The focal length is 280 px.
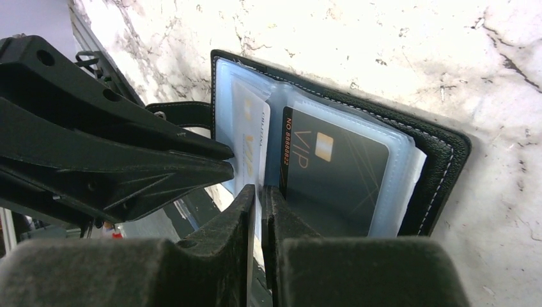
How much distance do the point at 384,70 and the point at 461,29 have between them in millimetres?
27

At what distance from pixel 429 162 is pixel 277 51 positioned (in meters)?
0.091

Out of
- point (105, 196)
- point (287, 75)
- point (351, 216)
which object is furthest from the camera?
point (105, 196)

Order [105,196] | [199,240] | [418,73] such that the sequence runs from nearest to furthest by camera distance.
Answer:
[199,240] → [418,73] → [105,196]

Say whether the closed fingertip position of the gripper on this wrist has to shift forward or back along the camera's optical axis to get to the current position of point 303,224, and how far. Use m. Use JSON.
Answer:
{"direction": "back", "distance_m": 0.058}

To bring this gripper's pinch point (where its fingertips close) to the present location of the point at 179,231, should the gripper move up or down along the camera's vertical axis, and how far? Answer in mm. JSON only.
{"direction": "down", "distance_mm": 77}

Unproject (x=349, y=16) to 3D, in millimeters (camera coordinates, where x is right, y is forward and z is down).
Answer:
(31, 110, -55)

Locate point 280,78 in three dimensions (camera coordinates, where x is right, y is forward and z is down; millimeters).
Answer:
(4, 145, -40)

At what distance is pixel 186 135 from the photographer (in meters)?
0.172

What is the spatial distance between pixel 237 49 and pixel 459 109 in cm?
12.6

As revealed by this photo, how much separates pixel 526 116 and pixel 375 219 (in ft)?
0.191

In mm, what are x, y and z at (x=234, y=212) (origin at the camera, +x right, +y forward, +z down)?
(-14, 101, 21)

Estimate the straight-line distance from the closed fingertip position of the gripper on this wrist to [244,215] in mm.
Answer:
51

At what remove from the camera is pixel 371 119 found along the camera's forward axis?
0.352 feet

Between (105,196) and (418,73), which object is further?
(105,196)

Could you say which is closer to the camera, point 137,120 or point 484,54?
point 484,54

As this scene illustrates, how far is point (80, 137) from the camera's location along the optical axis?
0.433 ft

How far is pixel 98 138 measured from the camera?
0.138m

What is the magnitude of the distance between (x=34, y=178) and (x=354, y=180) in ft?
0.473

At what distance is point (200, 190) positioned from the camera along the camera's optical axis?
27.1 centimetres

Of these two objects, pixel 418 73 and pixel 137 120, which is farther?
pixel 137 120

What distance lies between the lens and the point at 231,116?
182 millimetres

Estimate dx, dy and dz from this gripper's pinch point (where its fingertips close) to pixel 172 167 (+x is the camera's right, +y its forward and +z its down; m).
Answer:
(-0.050, 0.008, -0.011)

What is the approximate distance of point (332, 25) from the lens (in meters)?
0.117

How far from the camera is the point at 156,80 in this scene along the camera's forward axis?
0.290 metres

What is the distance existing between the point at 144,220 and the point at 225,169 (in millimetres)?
398

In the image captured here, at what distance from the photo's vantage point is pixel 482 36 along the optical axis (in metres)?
0.080
